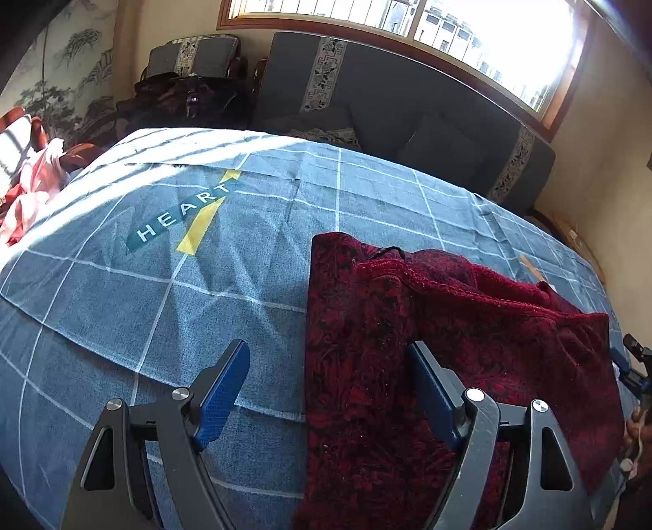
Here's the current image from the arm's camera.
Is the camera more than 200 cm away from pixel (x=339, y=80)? No.
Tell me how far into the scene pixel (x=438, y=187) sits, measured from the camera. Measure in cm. It's 36.6 cm away.
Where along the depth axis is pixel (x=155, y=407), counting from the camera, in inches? The depth is 2.4 in.
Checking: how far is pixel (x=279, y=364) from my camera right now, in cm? That's 14.9 cm.
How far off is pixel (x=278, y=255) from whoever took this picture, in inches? That's 8.0 in.
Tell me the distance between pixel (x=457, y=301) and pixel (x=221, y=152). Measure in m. roughly 0.329 m
